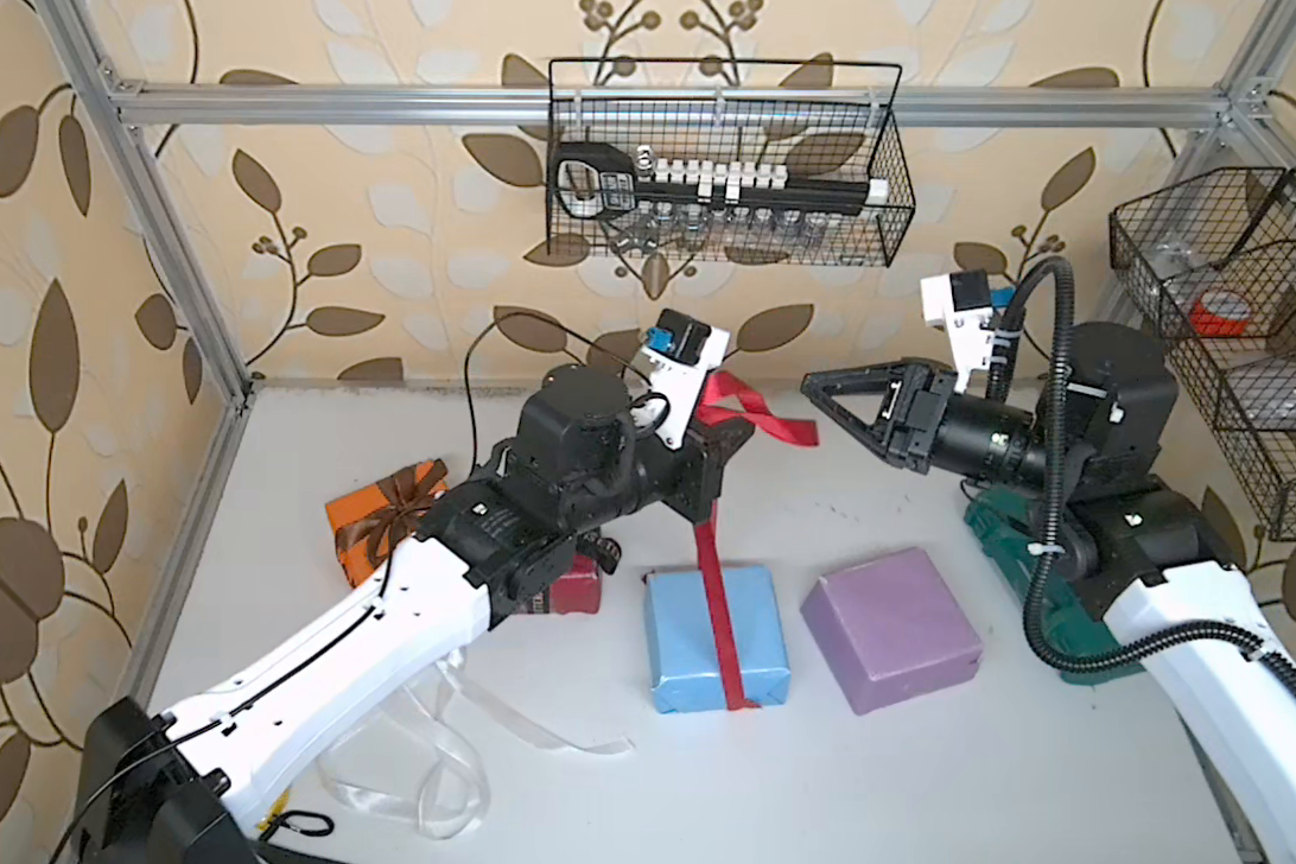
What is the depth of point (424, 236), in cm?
107.4
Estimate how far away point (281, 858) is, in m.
0.838
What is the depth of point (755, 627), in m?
0.902
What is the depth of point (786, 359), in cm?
122.6
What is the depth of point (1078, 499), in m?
0.553
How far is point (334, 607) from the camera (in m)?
0.497
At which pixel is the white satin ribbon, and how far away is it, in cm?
(450, 791), 87.0 cm
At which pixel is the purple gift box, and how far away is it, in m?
(889, 628), 0.899 m
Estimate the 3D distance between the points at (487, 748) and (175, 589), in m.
0.465
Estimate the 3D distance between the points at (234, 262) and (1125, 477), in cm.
101.1
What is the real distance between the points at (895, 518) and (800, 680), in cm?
26.1
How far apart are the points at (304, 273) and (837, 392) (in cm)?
74.2
